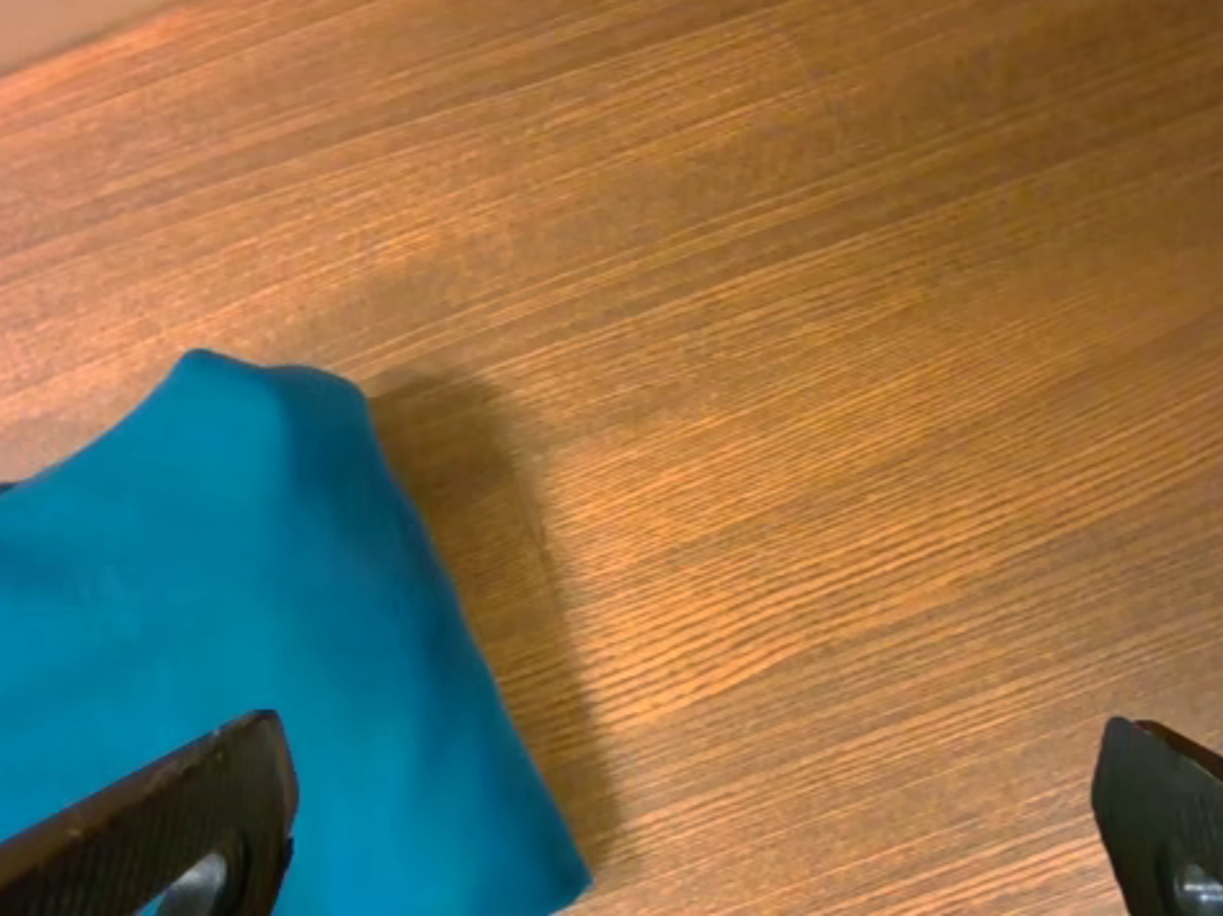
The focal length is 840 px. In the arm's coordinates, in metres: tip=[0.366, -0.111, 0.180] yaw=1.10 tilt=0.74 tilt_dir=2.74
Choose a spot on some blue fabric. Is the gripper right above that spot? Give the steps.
Blue fabric: pixel (171, 589)
Spot straight below the gripper: (748, 727)
Offset right in the picture ≈ -0.170 m
Offset up in the picture ≈ 0.038 m
Picture right, in the arm's axes = (cos(yaw), sin(yaw)) = (cos(1.10), sin(1.10)) = (0.454, 0.891)
Picture up, in the arm's axes = (-sin(yaw), cos(yaw)) = (-0.891, 0.454)
Move = offset right × picture right + offset up × picture up = -0.170 × (0.454, 0.891) + 0.038 × (-0.891, 0.454) = (-0.111, -0.134) m
New position = tip + move = (0.366, -0.111) + (-0.111, -0.134) = (0.255, -0.245) m
Length of the move = √((-0.111)² + (-0.134)²) = 0.174 m
Lined up (within 0.02 m)? 0.174 ≥ 0.02, so no
